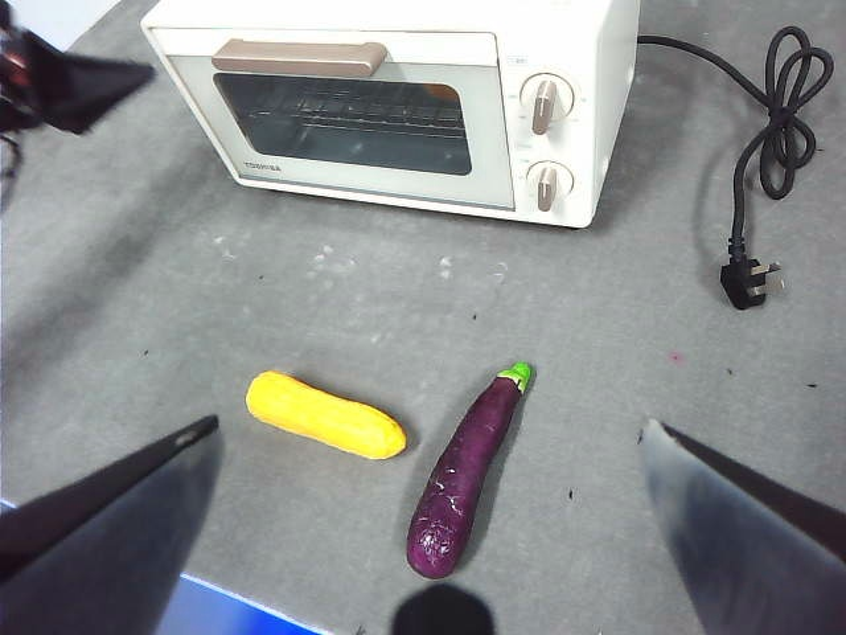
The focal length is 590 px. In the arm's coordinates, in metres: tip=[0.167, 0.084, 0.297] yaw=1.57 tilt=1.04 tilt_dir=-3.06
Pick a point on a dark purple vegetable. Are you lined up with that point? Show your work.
Dark purple vegetable: at (464, 475)
Where the gripper would land if lowered straight down: below the picture
Offset right in the picture ≈ -0.013 m
Offset up in the picture ≈ 0.093 m
Picture right, in the arm's axes = (cos(yaw), sin(yaw)) = (cos(1.57), sin(1.57)) = (0.001, 1.000)
Picture up, in the arm's axes = (-sin(yaw), cos(yaw)) = (-1.000, 0.001)
Move = offset right × picture right + offset up × picture up = -0.013 × (0.001, 1.000) + 0.093 × (-1.000, 0.001) = (-0.093, -0.013) m
Goal = tip + move = (0.167, 0.084) + (-0.093, -0.013) = (0.074, 0.071) m
Distance to move = √((-0.093)² + (-0.013)²) = 0.094 m
Lined up (within 0.02 m)? 0.094 ≥ 0.02, so no
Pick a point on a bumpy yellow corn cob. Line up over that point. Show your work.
Bumpy yellow corn cob: at (324, 414)
Where the gripper would land if lowered straight down: below the picture
Offset right in the picture ≈ -0.113 m
Offset up in the picture ≈ 0.146 m
Picture right, in the arm's axes = (cos(yaw), sin(yaw)) = (cos(1.57), sin(1.57)) = (0.001, 1.000)
Picture up, in the arm's axes = (-sin(yaw), cos(yaw)) = (-1.000, 0.001)
Move = offset right × picture right + offset up × picture up = -0.113 × (0.001, 1.000) + 0.146 × (-1.000, 0.001) = (-0.146, -0.113) m
Goal = tip + move = (0.167, 0.084) + (-0.146, -0.113) = (0.021, -0.029) m
Distance to move = √((-0.146)² + (-0.113)²) = 0.185 m
Lined up already (within 0.02 m)? 0.185 ≥ 0.02, so no
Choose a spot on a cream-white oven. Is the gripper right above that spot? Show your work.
Cream-white oven: at (397, 113)
Where the gripper would land if lowered straight down: below the picture
Offset right in the picture ≈ -0.049 m
Offset up in the picture ≈ 0.349 m
Picture right, in the arm's axes = (cos(yaw), sin(yaw)) = (cos(1.57), sin(1.57)) = (0.001, 1.000)
Picture up, in the arm's axes = (-sin(yaw), cos(yaw)) = (-1.000, 0.001)
Move = offset right × picture right + offset up × picture up = -0.049 × (0.001, 1.000) + 0.349 × (-1.000, 0.001) = (-0.349, -0.049) m
Goal = tip + move = (0.167, 0.084) + (-0.349, -0.049) = (-0.182, 0.035) m
Distance to move = √((-0.349)² + (-0.049)²) = 0.352 m
Lined up (within 0.02 m)? 0.352 ≥ 0.02, so no
